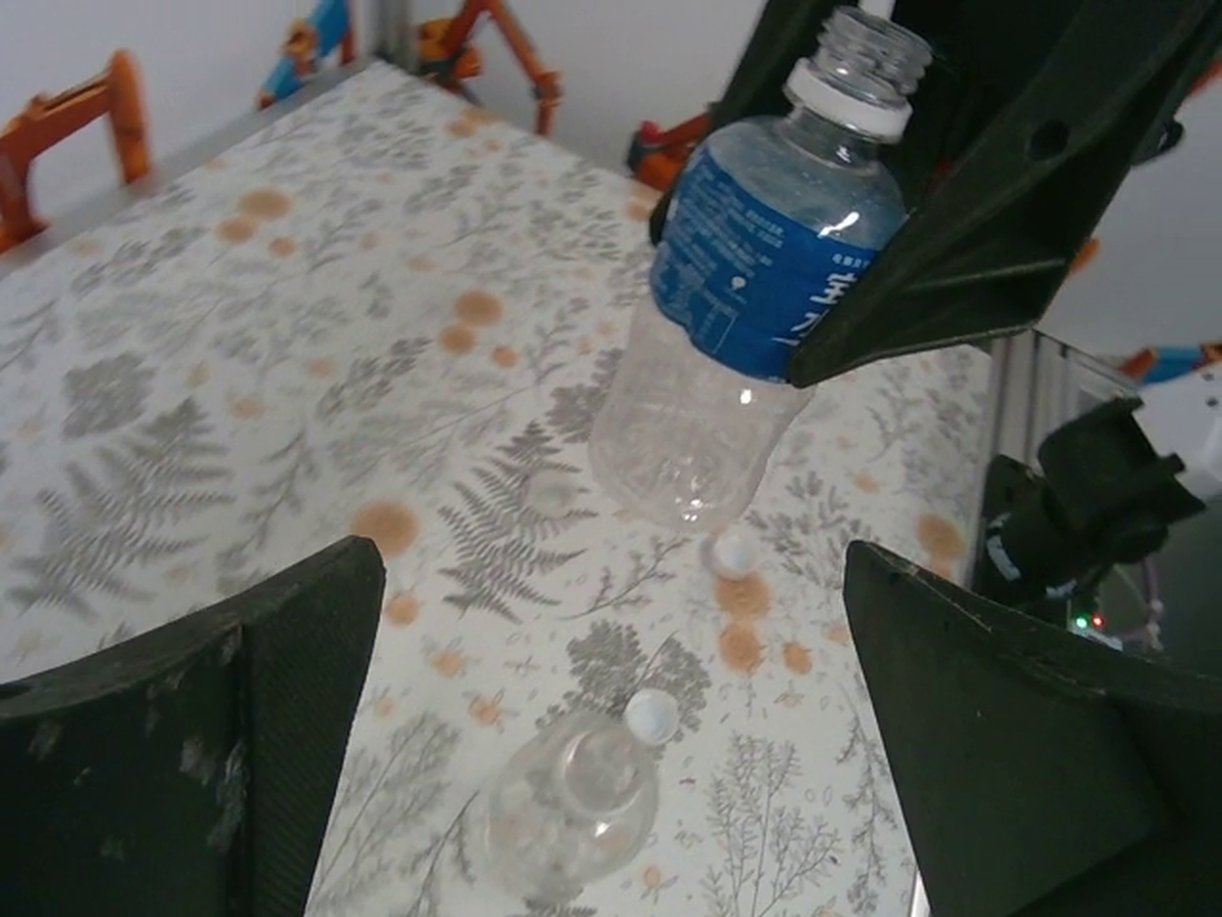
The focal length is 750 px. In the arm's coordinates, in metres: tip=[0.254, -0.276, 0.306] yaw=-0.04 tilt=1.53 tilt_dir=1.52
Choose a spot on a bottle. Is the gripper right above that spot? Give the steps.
Bottle: pixel (787, 205)
Spot straight below the gripper: (499, 845)
Error right in the picture ≈ 0.039 m
Error up in the picture ≈ 0.086 m
Picture right, in the arm's axes = (cos(yaw), sin(yaw)) = (cos(-0.04), sin(-0.04)) = (0.999, -0.040)
Picture up, in the arm's axes = (-sin(yaw), cos(yaw)) = (0.040, 0.999)
Move = error right × picture right + error up × picture up = 0.039 × (0.999, -0.040) + 0.086 × (0.040, 0.999) = (0.042, 0.084) m
Goal = tip + move = (0.254, -0.276) + (0.042, 0.084) = (0.296, -0.192) m
Length of the move = √(0.042² + 0.084²) = 0.094 m
Lined up (within 0.02 m)? 0.094 ≥ 0.02, so no
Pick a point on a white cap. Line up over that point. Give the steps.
White cap: pixel (652, 717)
Spot straight below the gripper: (499, 845)
Error right in the picture ≈ 0.082 m
Error up in the picture ≈ 0.071 m
Picture right, in the arm's axes = (cos(yaw), sin(yaw)) = (cos(-0.04), sin(-0.04)) = (0.999, -0.040)
Picture up, in the arm's axes = (-sin(yaw), cos(yaw)) = (0.040, 0.999)
Move = error right × picture right + error up × picture up = 0.082 × (0.999, -0.040) + 0.071 × (0.040, 0.999) = (0.085, 0.068) m
Goal = tip + move = (0.254, -0.276) + (0.085, 0.068) = (0.339, -0.208) m
Length of the move = √(0.085² + 0.068²) = 0.109 m
Lined up already (within 0.02 m)? 0.109 ≥ 0.02, so no
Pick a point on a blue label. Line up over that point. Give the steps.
Blue label: pixel (749, 277)
Spot straight below the gripper: (499, 845)
Error right in the picture ≈ 0.034 m
Error up in the picture ≈ 0.078 m
Picture right, in the arm's axes = (cos(yaw), sin(yaw)) = (cos(-0.04), sin(-0.04)) = (0.999, -0.040)
Picture up, in the arm's axes = (-sin(yaw), cos(yaw)) = (0.040, 0.999)
Move = error right × picture right + error up × picture up = 0.034 × (0.999, -0.040) + 0.078 × (0.040, 0.999) = (0.037, 0.077) m
Goal = tip + move = (0.254, -0.276) + (0.037, 0.077) = (0.291, -0.199) m
Length of the move = √(0.037² + 0.077²) = 0.085 m
Lined up already (within 0.02 m)? 0.085 ≥ 0.02, so no
